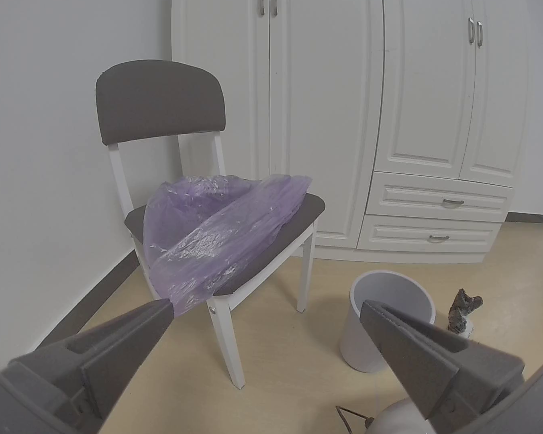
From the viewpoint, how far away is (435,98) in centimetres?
56.6

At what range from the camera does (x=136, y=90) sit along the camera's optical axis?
380mm

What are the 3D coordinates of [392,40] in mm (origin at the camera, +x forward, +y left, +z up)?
(502, -421, 588)

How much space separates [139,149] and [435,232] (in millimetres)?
1403

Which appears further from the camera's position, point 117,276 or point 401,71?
point 117,276

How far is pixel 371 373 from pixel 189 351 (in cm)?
55.1

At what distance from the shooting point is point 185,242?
26.8cm

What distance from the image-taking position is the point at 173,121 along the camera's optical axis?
0.484m

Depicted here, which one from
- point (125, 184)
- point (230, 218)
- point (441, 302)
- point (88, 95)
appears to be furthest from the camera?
point (441, 302)

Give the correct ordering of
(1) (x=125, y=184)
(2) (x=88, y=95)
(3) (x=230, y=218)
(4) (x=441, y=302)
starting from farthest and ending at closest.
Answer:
(4) (x=441, y=302) → (2) (x=88, y=95) → (1) (x=125, y=184) → (3) (x=230, y=218)

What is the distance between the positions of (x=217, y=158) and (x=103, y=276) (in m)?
0.668

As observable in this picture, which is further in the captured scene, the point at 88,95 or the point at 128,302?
the point at 128,302

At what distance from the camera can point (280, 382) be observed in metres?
0.496

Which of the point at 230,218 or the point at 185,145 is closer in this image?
the point at 230,218

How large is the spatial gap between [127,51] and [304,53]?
725mm

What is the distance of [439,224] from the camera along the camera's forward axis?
0.789m

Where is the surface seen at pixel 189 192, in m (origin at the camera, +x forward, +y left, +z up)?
(0.426, 0.176, 0.052)

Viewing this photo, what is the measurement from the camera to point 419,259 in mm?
900

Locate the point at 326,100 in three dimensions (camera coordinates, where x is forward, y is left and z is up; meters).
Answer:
(0.646, -0.195, 0.401)

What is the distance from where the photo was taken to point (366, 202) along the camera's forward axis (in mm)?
803

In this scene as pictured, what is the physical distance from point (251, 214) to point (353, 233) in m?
0.670

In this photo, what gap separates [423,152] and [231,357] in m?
0.892

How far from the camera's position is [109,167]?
2.229 ft
